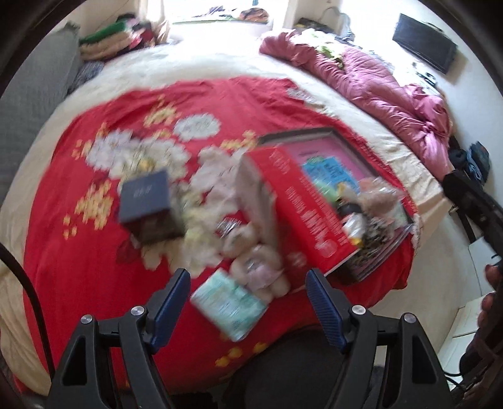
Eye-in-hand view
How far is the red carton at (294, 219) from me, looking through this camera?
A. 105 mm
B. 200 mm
B. 200 mm
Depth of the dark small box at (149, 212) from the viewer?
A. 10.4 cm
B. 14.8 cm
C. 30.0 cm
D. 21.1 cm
D. 21.1 cm
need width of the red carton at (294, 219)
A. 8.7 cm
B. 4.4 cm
A. 8.7 cm
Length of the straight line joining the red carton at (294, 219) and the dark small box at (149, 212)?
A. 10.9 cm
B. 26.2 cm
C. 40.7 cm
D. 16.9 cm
D. 16.9 cm
